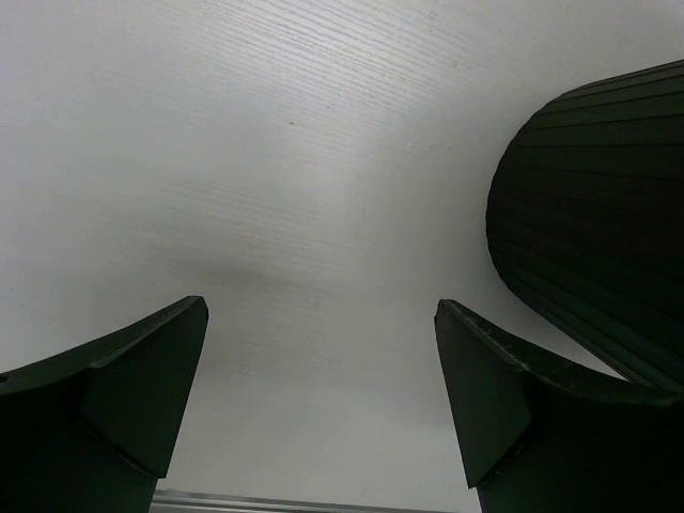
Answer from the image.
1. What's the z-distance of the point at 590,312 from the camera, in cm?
I'd estimate 21.8 centimetres.
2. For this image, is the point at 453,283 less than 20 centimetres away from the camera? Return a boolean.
False
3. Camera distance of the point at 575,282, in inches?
Roughly 8.8 inches.
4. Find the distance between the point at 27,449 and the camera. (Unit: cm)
The point at 27,449 sits about 6.4 centimetres away.
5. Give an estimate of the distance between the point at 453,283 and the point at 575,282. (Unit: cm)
Roughly 10.9 centimetres in a straight line.
